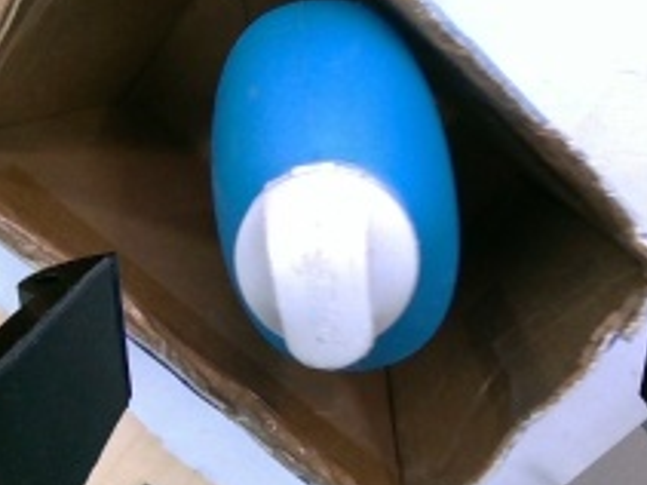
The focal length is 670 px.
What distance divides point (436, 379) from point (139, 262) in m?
0.101

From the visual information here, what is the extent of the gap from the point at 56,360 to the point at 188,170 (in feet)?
0.662

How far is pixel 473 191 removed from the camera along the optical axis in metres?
0.303

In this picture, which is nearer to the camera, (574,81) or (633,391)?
(574,81)

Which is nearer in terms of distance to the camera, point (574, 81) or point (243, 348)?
point (243, 348)

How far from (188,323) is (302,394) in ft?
0.127

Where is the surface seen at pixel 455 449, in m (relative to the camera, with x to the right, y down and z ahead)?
(0.035, 0.056, 0.175)

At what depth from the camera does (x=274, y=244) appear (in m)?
0.113

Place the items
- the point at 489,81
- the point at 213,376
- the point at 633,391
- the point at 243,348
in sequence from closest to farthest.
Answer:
the point at 489,81
the point at 213,376
the point at 243,348
the point at 633,391

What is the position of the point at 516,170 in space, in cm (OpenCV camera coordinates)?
(8.4, -3.1, 29.2)

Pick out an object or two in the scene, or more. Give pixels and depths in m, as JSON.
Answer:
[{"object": "bottle", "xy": [335, 197], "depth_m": 0.111}]

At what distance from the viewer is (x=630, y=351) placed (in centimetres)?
32.3

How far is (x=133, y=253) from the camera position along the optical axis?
0.593 ft

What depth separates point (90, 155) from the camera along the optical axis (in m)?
0.217

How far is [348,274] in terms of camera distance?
10.9 centimetres

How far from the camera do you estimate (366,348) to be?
0.113m

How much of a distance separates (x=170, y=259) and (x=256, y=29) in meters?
0.074

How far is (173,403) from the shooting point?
0.341m
